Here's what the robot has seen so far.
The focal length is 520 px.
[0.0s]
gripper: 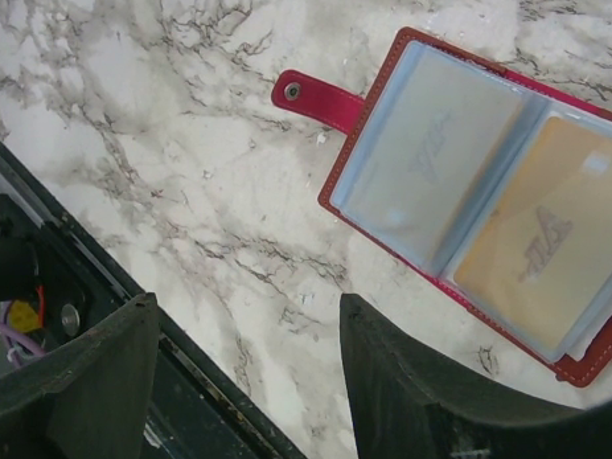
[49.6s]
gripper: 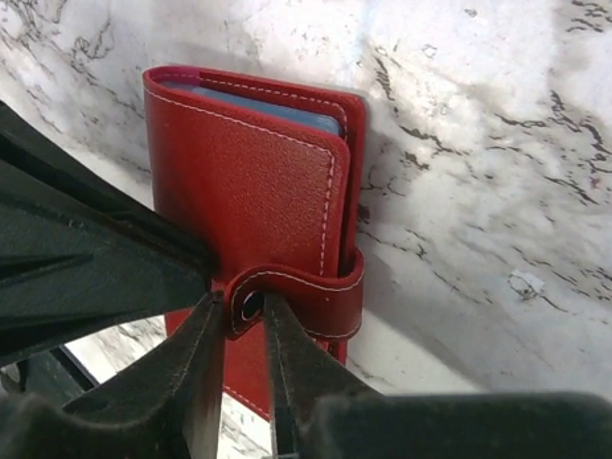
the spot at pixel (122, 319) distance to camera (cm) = 14.4
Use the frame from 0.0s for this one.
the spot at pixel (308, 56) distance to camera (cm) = 30.7
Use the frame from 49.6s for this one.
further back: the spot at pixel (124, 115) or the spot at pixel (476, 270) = spot at pixel (124, 115)
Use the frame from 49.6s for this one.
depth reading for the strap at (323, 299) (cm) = 13.8
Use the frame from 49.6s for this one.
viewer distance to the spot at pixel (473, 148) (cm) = 11.9
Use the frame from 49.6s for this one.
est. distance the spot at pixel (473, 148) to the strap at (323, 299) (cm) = 5.3
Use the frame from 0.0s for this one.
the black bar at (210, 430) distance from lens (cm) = 37.0
